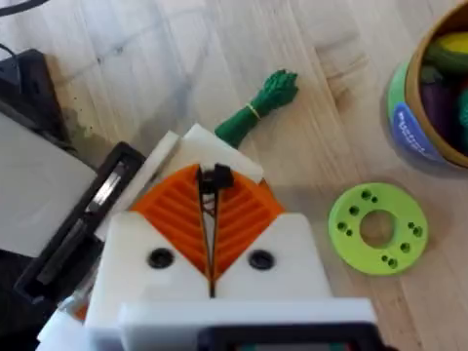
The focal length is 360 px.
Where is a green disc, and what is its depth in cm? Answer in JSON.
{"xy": [374, 229], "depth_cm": 35.5}
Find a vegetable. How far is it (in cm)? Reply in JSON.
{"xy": [256, 104], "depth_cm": 35.9}
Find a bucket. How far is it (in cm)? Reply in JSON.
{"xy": [452, 93], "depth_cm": 29.9}
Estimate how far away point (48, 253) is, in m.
0.191
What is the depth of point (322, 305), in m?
0.111
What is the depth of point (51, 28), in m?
0.422
